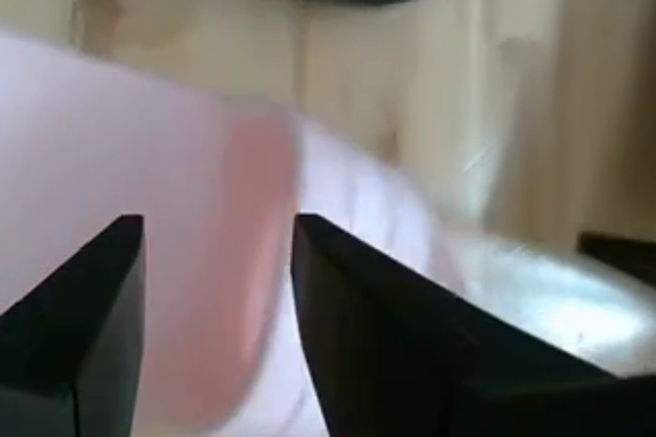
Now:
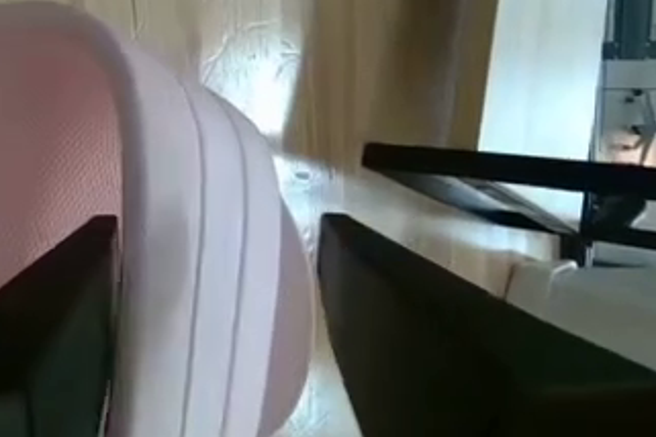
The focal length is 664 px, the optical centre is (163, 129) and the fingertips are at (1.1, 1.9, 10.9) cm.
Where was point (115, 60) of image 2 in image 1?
[296, 140]
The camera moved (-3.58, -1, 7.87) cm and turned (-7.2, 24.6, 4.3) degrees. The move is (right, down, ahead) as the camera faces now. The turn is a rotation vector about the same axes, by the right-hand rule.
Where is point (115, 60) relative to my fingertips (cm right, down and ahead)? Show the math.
In image 1: (296, 140)
Lens distortion: small
With the camera's turn undone = (296, 140) rotated by (7.2, -24.6, -4.3) degrees = (3, 56)
Parallax in x = 3 - 115 = -112 px
Pixels from centre = 3 - 163 = -160 px
Depth = (focal length * move right - pixels from centre * move ahead) / parallax = (664 * (-3.58) - (-160) * 7.87) / (-112) = (-2377.12 - (-1259.2)) / (-112) = -1117.92 / (-112) = 10.0 cm
Right of the camera = (x - centre x) * depth / focal length = (115 - 163) * 10.0 / 664 = -0.7 cm
Down from the camera = (y - centre y) * depth / focal length = (60 - 129) * 10.0 / 664 = -1.0 cm
From the fingertips = (right, down, depth) - fingertips = (-0.7, -1.0, 10.0) - (1.1, 1.9, 10.9) = (-1.8, -2.9, -0.9) cm
Would the fingertips close on that exact spot? no
